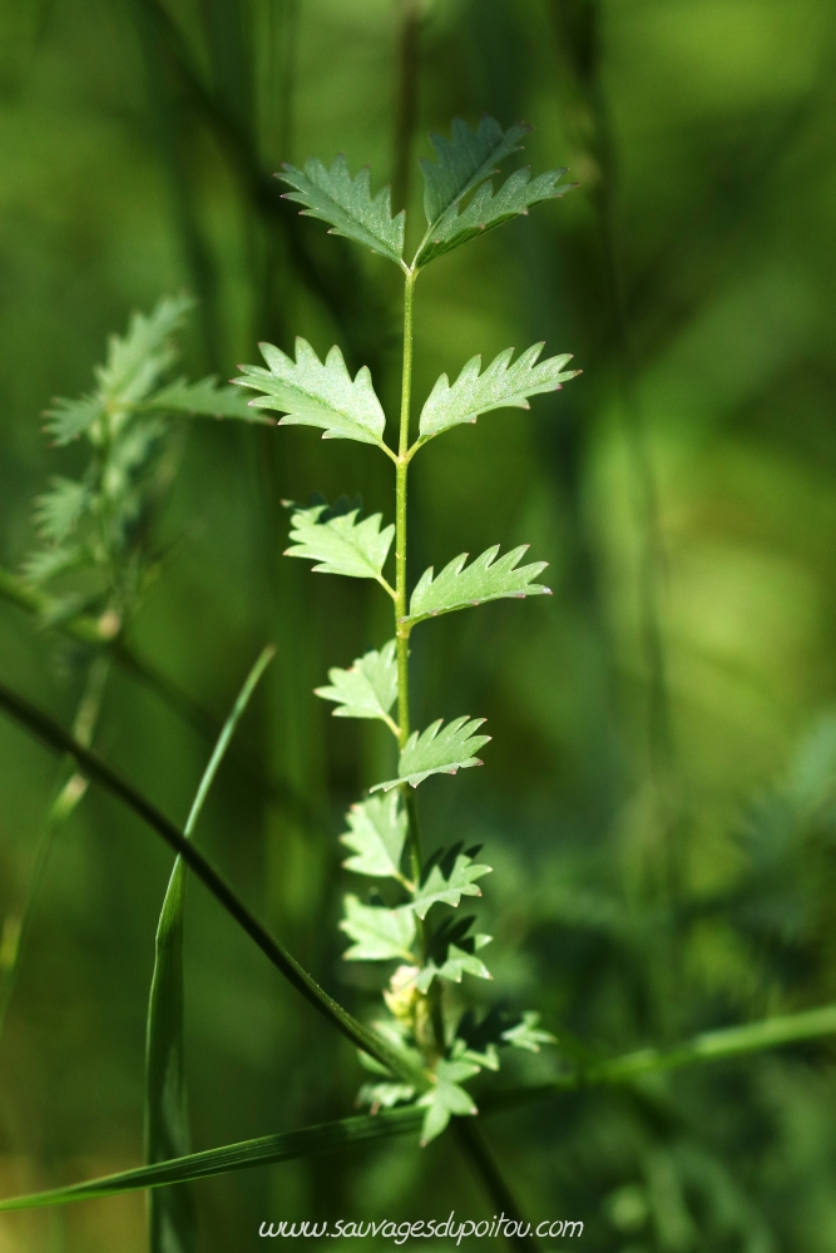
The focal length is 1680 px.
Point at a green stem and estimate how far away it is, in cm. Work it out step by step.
Location: (400, 560)
Edges: (410, 270), (415, 881)
Apparent span = sqrt((415 - 410)^2 + (881 - 270)^2) = 611 px
Physical span ≈ 6.7 cm
Distance = focal length * physical span / apparent span = 1680 * 6.7 / 611 = 18.4 cm
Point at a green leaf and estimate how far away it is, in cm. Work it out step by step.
Location: (491, 389)
Edges: (420, 417), (570, 357)
Apparent span = sqrt((570 - 420)^2 + (417 - 357)^2) = 162 px
Physical span ≈ 1.8 cm
Distance = focal length * physical span / apparent span = 1680 * 1.8 / 162 = 18.7 cm
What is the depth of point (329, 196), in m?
0.190
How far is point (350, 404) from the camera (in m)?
0.189
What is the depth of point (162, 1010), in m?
0.192
